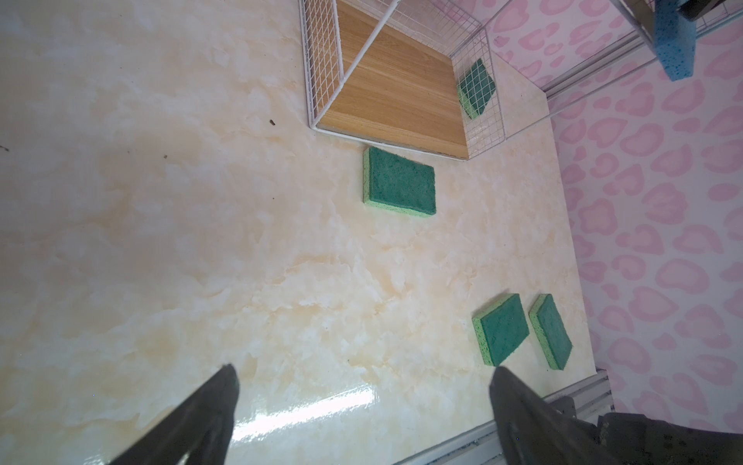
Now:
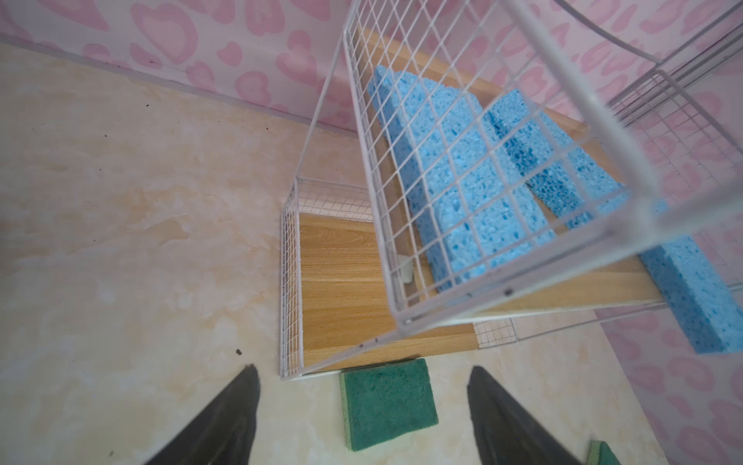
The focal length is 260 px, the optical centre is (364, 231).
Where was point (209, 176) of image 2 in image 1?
out of view
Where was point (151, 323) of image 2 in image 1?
[191, 65]
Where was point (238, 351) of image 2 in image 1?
[272, 122]
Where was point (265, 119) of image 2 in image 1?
out of view
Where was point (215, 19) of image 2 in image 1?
out of view
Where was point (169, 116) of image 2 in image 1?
out of view
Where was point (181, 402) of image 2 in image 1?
[223, 141]
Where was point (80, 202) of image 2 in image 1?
out of view
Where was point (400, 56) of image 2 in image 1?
out of view
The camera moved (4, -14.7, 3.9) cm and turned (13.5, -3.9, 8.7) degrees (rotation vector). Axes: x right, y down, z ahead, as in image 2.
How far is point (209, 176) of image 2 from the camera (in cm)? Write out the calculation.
In image 1: out of view, so can't triangulate
Depth by eye ≈ 34.5 cm
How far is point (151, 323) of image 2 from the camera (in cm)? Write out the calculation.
In image 1: (191, 65)
Lens distortion: small, but non-square pixels can throw off triangulation
Depth by eye ≈ 25.4 cm
